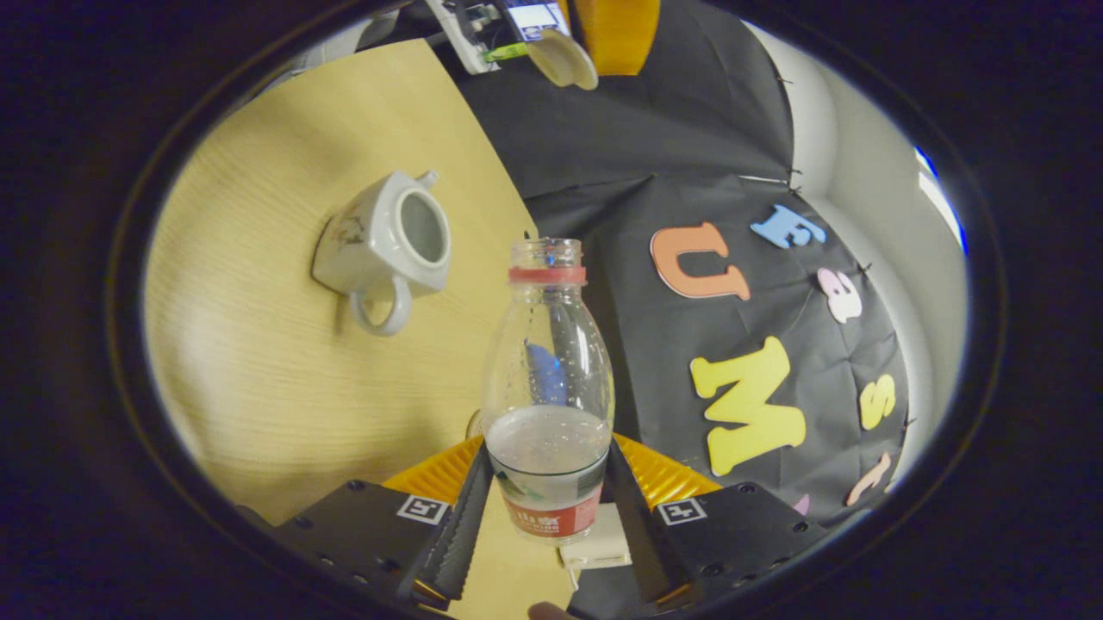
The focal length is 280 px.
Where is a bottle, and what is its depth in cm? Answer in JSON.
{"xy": [549, 403], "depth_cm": 9.9}
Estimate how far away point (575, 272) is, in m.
0.106
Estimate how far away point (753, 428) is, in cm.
52.3
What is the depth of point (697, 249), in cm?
83.2
